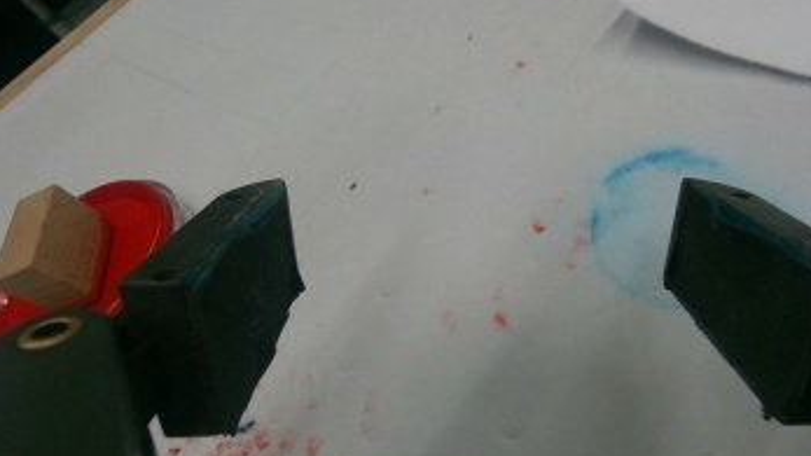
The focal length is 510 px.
**Question:** What would the block at <52, 249> measure tip to tip?
a: 0.02 m
b: 0.04 m
**Answer:** b

**Question:** For this image, determine the depth of the block at <52, 249>.
a: 0.16 m
b: 0.08 m
**Answer:** a

